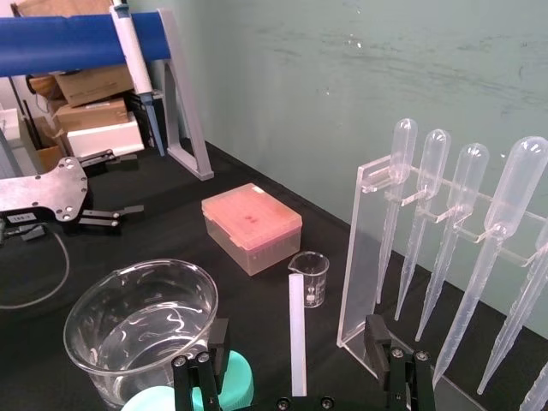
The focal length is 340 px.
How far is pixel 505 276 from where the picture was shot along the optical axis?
0.604m

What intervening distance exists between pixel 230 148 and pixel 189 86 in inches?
29.69

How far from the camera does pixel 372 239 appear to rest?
0.258 m

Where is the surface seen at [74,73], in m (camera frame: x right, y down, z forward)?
(-0.907, -0.615, 1.490)

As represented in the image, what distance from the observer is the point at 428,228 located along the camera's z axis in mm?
655

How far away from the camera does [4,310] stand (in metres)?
0.372

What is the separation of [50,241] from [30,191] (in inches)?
7.17

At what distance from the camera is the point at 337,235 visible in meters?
0.471

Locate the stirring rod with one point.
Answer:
(297,335)

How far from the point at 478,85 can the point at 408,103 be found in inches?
5.15

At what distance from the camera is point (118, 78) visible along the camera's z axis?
158.7 centimetres

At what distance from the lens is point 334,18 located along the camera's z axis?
0.706 metres

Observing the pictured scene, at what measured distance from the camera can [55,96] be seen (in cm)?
182.7

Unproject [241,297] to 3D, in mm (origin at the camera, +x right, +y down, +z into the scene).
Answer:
(-40, 98, 380)

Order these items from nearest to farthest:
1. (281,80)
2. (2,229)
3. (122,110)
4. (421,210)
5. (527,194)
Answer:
(527,194)
(421,210)
(2,229)
(281,80)
(122,110)

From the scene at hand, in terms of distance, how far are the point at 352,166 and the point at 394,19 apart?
0.325 metres

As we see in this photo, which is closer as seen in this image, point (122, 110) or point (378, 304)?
point (378, 304)

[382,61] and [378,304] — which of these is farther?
[382,61]
